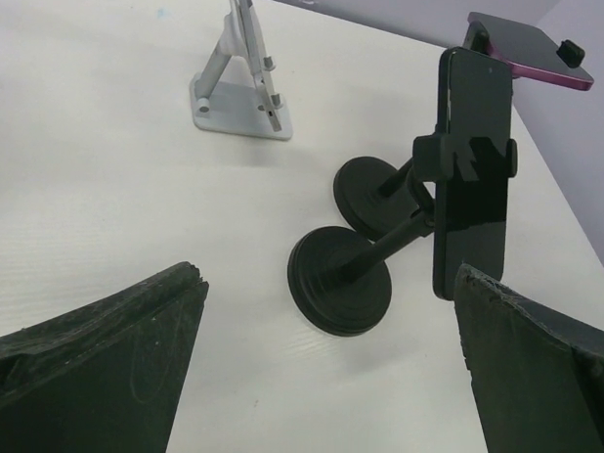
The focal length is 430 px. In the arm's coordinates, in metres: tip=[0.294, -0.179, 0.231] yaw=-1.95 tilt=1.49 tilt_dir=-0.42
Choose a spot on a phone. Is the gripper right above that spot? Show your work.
Phone: pixel (473, 75)
Where the gripper would land: (187, 390)
Error right in the image ~ 0.091 m
Error up in the image ~ 0.155 m
Image right, in the arm's axes = (cos(yaw), sin(yaw)) = (cos(-1.95), sin(-1.95)) = (-0.370, -0.929)
Image up, in the arm's axes = (-sin(yaw), cos(yaw)) = (0.929, -0.370)
Move = error right * image right + error up * image up = 0.091 * (-0.370, -0.929) + 0.155 * (0.929, -0.370) = (0.110, -0.142) m
Goal = tip + move = (0.294, -0.179) + (0.110, -0.142) = (0.404, -0.321) m
Distance to move = sqrt(0.110**2 + (-0.142)**2) = 0.180 m
Lined up (within 0.02 m)? 0.180 >= 0.02, so no
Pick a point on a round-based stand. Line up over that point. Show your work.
Round-based stand: pixel (344, 305)
Where the gripper would land: (187, 390)
Error right in the image ~ 0.124 m
Error up in the image ~ 0.090 m
Image right, in the arm's axes = (cos(yaw), sin(yaw)) = (cos(-1.95), sin(-1.95)) = (-0.370, -0.929)
Image up, in the arm's axes = (-sin(yaw), cos(yaw)) = (0.929, -0.370)
Move = error right * image right + error up * image up = 0.124 * (-0.370, -0.929) + 0.090 * (0.929, -0.370) = (0.038, -0.148) m
Goal = tip + move = (0.294, -0.179) + (0.038, -0.148) = (0.332, -0.327) m
Distance to move = sqrt(0.038**2 + (-0.148)**2) = 0.153 m
Lined up to begin with (within 0.02 m)? 0.153 >= 0.02, so no
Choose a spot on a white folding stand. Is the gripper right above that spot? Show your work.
White folding stand: pixel (237, 110)
Where the gripper would land: (187, 390)
Error right in the image ~ -0.010 m (as if seen from straight overhead; perspective puts the point's pixel right of the landing spot)
Error up in the image ~ 0.282 m
Image right, in the arm's axes = (cos(yaw), sin(yaw)) = (cos(-1.95), sin(-1.95)) = (-0.370, -0.929)
Image up, in the arm's axes = (-sin(yaw), cos(yaw)) = (0.929, -0.370)
Move = error right * image right + error up * image up = -0.010 * (-0.370, -0.929) + 0.282 * (0.929, -0.370) = (0.266, -0.095) m
Goal = tip + move = (0.294, -0.179) + (0.266, -0.095) = (0.560, -0.274) m
Distance to move = sqrt(0.266**2 + (-0.095)**2) = 0.282 m
Lined up (within 0.02 m)? 0.282 >= 0.02, so no
